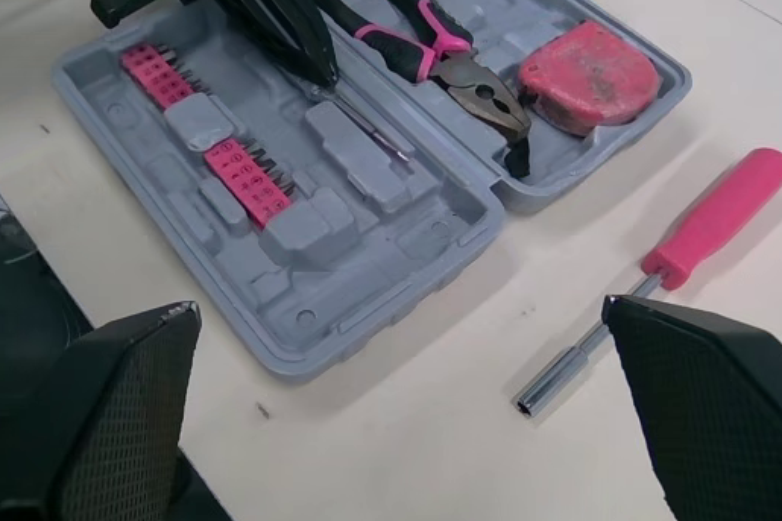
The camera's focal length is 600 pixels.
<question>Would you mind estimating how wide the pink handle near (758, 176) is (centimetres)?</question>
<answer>2.0 cm</answer>
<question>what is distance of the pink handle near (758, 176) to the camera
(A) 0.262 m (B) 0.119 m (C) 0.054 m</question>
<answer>A</answer>
